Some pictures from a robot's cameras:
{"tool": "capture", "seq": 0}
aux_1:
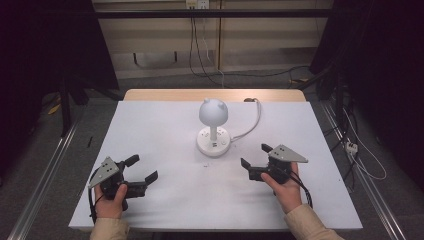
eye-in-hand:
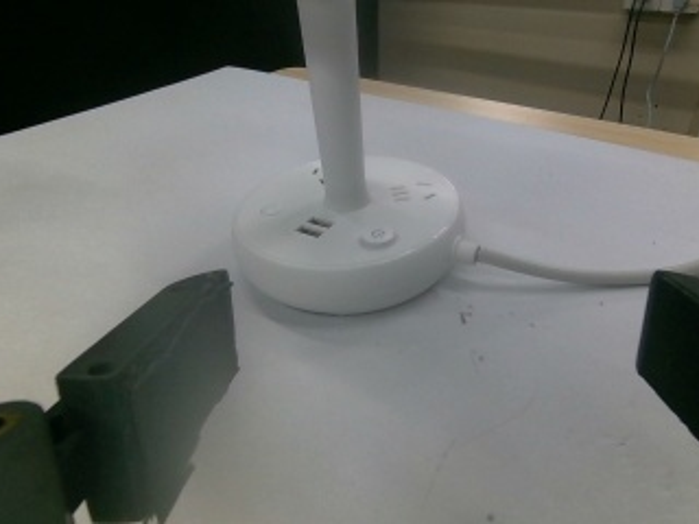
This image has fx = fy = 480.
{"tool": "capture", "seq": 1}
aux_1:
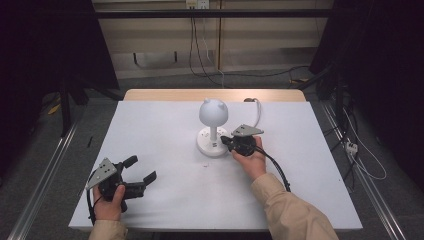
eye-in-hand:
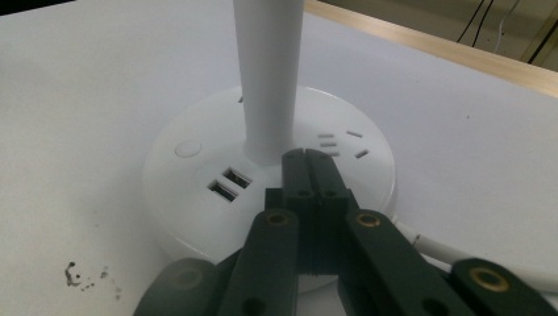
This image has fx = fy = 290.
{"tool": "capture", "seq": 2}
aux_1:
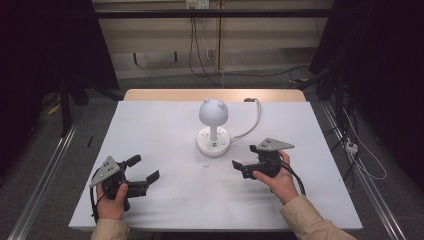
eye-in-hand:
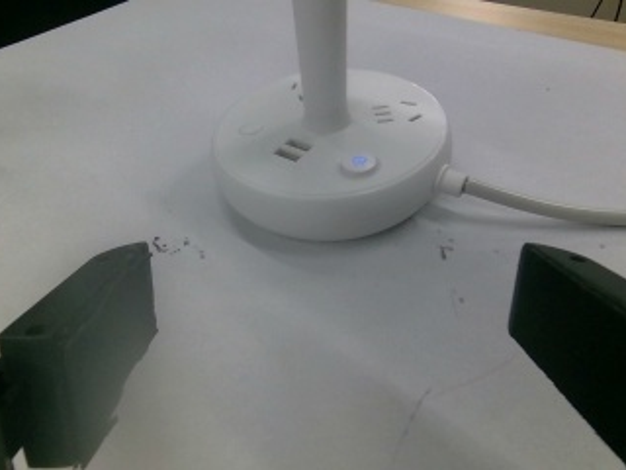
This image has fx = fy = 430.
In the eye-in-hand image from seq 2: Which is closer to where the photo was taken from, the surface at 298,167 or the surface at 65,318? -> The surface at 65,318
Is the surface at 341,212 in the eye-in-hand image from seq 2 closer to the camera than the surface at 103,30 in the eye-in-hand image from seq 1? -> Yep
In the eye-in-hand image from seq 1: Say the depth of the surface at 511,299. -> 4.9 centimeters
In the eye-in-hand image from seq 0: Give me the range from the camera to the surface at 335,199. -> 23.2 centimeters
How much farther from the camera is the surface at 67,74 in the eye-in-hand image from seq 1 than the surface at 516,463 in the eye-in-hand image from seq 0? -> 8.4 centimeters
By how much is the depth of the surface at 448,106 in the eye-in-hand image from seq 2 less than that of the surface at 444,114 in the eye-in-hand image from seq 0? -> 14.9 centimeters
